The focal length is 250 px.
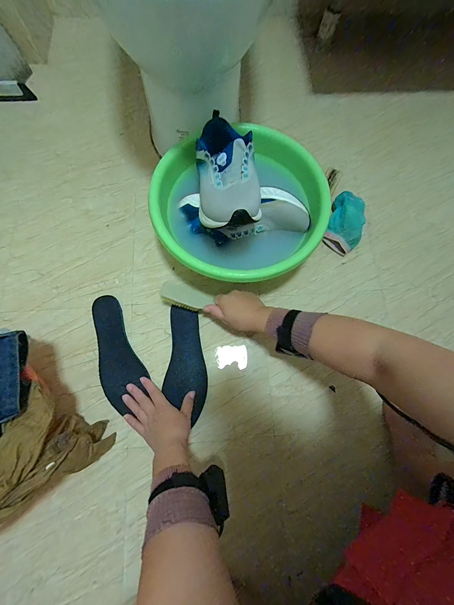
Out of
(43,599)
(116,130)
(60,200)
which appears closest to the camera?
(43,599)

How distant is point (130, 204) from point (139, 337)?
0.345 metres

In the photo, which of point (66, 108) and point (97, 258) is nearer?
point (97, 258)

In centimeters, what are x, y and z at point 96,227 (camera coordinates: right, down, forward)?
(-32.6, -18.8, 63.7)

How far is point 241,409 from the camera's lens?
1.750ft

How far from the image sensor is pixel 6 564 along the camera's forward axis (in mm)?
451

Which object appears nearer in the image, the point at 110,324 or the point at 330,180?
the point at 110,324

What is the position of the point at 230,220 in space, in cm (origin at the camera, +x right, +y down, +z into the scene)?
(0.5, -13.3, 40.9)

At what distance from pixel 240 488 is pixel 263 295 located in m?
0.392

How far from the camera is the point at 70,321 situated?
56.2 cm

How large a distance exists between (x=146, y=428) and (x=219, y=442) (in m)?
0.145

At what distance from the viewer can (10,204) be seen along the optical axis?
0.649 meters

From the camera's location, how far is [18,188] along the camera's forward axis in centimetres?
66.4

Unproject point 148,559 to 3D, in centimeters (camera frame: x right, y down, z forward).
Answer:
(-8.1, 26.8, 26.5)

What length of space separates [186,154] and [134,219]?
20.8cm

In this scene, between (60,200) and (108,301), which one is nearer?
(108,301)

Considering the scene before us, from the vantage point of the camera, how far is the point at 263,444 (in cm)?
51.2

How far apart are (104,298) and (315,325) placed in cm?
46.3

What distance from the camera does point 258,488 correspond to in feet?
1.569

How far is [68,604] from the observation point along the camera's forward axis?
43.2 centimetres

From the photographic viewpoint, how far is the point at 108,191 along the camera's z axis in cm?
66.3

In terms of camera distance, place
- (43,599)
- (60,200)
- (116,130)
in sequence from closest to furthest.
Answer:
(43,599), (60,200), (116,130)

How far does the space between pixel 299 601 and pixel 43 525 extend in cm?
45.7
